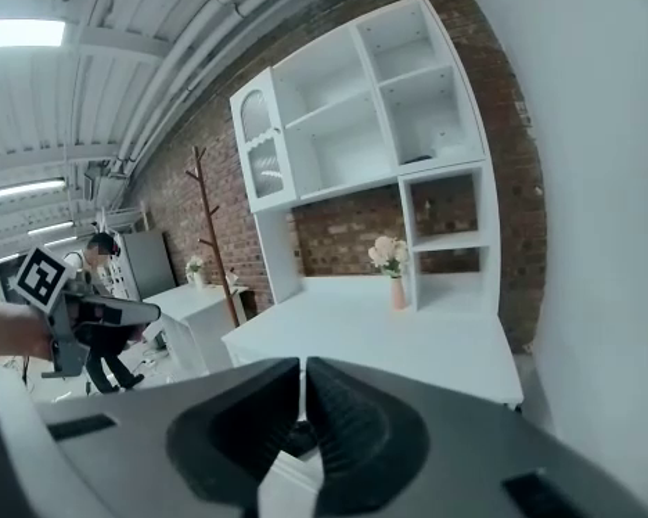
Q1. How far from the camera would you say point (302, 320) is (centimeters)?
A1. roughly 87.8 cm

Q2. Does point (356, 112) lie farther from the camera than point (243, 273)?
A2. no

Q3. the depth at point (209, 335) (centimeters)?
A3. roughly 129.5 cm

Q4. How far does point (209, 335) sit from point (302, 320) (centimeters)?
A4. roughly 86.4 cm

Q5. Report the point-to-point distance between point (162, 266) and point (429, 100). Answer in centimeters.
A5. roughly 305.0 cm

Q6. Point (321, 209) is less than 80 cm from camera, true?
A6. no

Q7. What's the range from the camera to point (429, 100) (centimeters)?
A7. roughly 69.6 cm

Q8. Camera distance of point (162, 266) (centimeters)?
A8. roughly 224.9 cm

